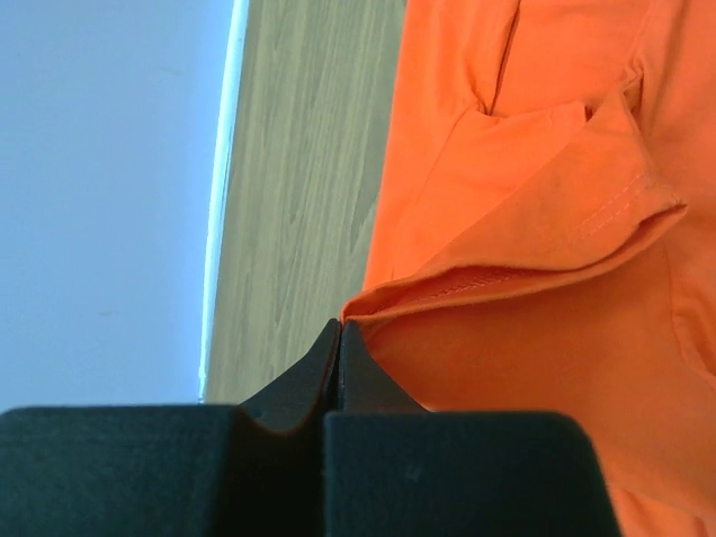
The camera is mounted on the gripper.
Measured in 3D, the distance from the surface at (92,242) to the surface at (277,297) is 0.234 m.
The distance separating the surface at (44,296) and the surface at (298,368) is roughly 0.538 m.
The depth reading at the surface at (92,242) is 0.518 m.
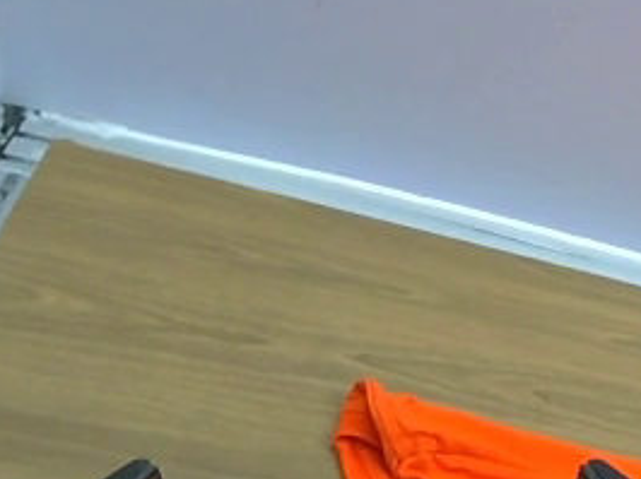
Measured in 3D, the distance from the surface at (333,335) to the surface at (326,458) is 0.099 m.
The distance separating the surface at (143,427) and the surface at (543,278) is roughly 0.323 m.
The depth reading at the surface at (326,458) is 0.522 m.
